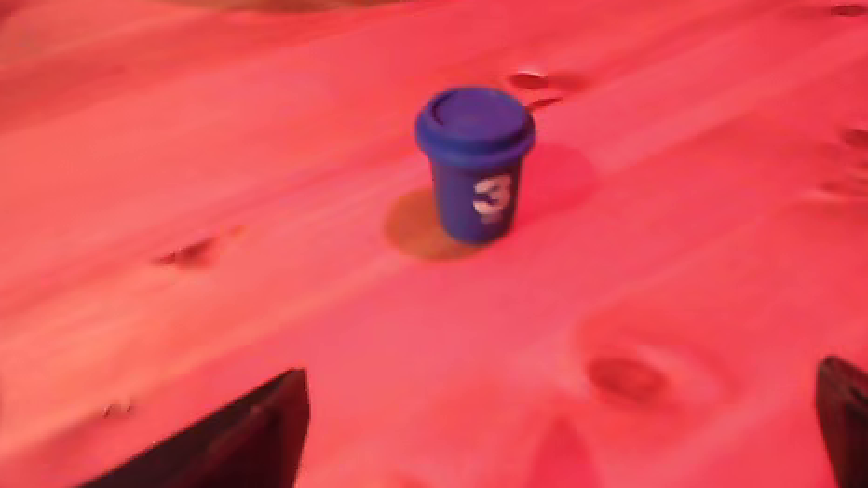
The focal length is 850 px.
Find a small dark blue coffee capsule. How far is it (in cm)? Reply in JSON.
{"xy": [475, 164], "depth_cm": 23.5}
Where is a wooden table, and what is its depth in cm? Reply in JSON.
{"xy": [760, 254], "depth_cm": 26.4}
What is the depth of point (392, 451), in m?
0.21
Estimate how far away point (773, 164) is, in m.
0.30
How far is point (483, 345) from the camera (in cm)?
23.2
